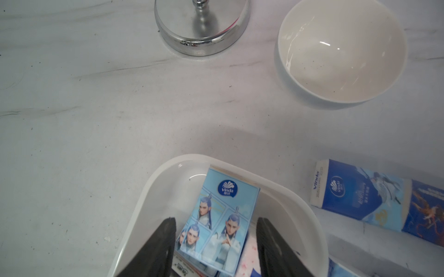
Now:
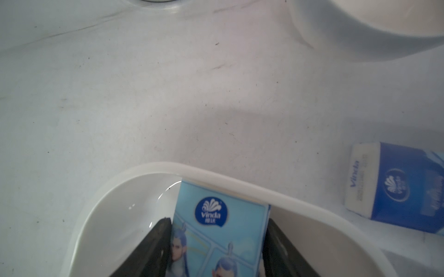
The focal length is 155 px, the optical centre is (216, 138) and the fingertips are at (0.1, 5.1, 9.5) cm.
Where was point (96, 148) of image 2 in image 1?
[140, 147]
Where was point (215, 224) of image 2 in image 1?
[229, 195]
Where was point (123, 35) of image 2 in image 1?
[168, 74]
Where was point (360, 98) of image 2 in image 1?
[322, 131]
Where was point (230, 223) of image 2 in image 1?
[238, 195]
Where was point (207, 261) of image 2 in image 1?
[223, 215]
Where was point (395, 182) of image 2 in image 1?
[336, 185]
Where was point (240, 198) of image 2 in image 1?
[245, 182]
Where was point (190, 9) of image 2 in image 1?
[214, 62]
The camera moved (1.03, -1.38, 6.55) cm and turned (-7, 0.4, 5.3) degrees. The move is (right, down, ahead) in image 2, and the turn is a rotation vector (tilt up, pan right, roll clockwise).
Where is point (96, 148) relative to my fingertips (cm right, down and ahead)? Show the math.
Same point in image 1: (140, 147)
Lens distortion: small
Without the rotation = (140, 147) rotated by (7, -0.4, -5.3) degrees = (139, 135)
Parallax in x = 139 - 96 = 43 px
Pixels from centre = 139 - 216 = -77 px
Depth = (focal length * move right - pixels from centre * move ahead) / parallax = (155 * 1.03 - (-77) * 6.55) / 43 = (159.65 - (-504.35)) / 43 = 664 / 43 = 15.4 cm
Right of the camera = (x - centre x) * depth / focal length = (96 - 216) * 15.4 / 155 = -11.9 cm
Down from the camera = (y - centre y) * depth / focal length = (148 - 138) * 15.4 / 155 = 1.0 cm
Offset = (right, down, depth) - fingertips = (-11.9, 1.0, 15.4) - (0.1, 5.1, 9.5) = (-12.0, -4.1, 5.9) cm
Is that point where the fingertips would close? no
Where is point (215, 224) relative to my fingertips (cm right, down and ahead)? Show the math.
Same point in image 1: (229, 195)
Lens distortion: small
Without the rotation = (229, 195) rotated by (7, -0.4, -5.3) degrees = (232, 173)
Parallax in y = 173 - 224 = -51 px
Pixels from centre = 173 - 138 = 35 px
Depth = (focal length * move down - pixels from centre * move ahead) / parallax = (155 * (-1.38) - 35 * 6.55) / (-51) = (-213.9 - 229.25) / (-51) = -443.15 / (-51) = 8.7 cm
Right of the camera: about -0.1 cm
Down from the camera: about 4.5 cm
Offset = (right, down, depth) - fingertips = (-0.1, 4.5, 8.7) - (0.1, 5.1, 9.5) = (-0.2, -0.6, -0.8) cm
Is that point where the fingertips would close? yes
